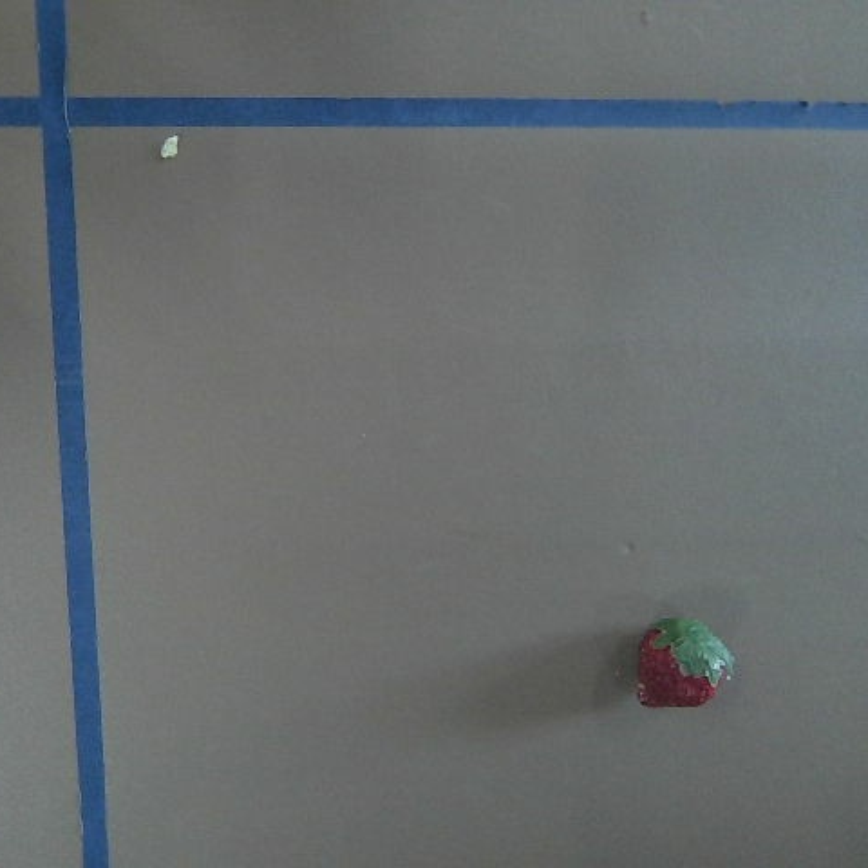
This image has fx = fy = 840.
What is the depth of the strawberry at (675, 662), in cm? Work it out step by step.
Physical size ≈ 3.3 cm
Opposite edges: (639, 662), (733, 662)
Size in pixels = 733 - 639 = 94 px
Distance from the camera = focal length * physical size / size in pixels = 840 * 3.3 / 94 = 29.5 cm
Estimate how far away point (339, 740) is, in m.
0.323
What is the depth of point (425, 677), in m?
0.322
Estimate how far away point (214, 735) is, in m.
0.320
